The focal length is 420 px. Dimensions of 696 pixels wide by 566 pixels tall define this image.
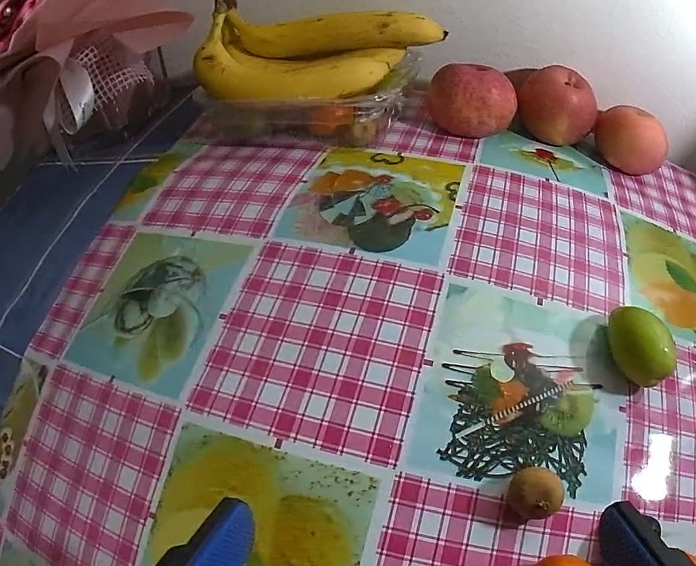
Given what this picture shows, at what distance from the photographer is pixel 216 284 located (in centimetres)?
26.7

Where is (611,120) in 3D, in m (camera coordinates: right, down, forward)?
(0.227, -0.166, 0.308)

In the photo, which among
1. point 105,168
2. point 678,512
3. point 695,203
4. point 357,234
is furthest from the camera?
point 105,168

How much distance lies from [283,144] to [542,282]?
0.814 feet

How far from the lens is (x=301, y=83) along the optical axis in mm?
311

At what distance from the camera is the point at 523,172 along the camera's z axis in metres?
0.32

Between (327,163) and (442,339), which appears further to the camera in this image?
(327,163)

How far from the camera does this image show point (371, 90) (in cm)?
31.4

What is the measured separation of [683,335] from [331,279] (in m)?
0.24

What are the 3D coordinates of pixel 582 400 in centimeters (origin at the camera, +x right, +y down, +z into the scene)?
(13.0, 6.2, 19.7)

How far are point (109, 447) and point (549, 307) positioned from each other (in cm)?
28.3

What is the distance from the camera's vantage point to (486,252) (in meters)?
0.26

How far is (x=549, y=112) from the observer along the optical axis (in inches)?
12.58

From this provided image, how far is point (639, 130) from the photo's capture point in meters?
0.29

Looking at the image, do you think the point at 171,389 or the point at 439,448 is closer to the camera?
the point at 439,448

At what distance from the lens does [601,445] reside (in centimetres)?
18.0

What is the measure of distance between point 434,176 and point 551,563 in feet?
0.90
